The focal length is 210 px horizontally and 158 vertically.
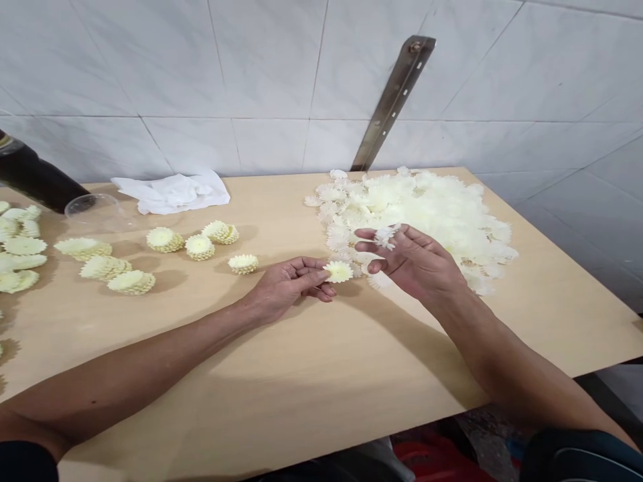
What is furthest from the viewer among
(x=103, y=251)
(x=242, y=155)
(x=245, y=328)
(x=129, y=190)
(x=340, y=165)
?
(x=340, y=165)

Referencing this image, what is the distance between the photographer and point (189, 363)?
0.739 ft

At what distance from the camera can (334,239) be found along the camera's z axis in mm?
409

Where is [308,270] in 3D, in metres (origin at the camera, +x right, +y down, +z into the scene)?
(-0.020, 0.061, 0.324)

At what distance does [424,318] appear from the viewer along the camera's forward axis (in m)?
0.351

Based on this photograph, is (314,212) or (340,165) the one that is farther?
(340,165)

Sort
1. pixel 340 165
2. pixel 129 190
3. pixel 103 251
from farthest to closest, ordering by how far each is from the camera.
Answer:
pixel 340 165 → pixel 129 190 → pixel 103 251

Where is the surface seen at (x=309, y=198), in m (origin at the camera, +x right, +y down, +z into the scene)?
(-0.028, -0.128, 0.474)

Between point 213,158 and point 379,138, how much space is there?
376mm

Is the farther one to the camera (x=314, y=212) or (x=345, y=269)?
(x=314, y=212)

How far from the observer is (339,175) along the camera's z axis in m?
0.532

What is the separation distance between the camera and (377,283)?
1.217 ft

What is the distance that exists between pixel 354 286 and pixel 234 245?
23.2cm

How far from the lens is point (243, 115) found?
14.81 inches

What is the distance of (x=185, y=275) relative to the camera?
32.4 centimetres

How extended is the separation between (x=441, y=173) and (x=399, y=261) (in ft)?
1.369

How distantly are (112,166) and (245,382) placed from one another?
1.876ft

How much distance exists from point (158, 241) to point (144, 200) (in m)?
0.161

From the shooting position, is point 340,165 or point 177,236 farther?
point 340,165

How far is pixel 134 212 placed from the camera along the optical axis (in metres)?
0.372

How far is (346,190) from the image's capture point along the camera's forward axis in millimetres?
484

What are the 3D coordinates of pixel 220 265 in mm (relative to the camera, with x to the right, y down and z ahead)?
(-172, 56, 343)

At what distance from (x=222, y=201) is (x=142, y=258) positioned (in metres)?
0.202
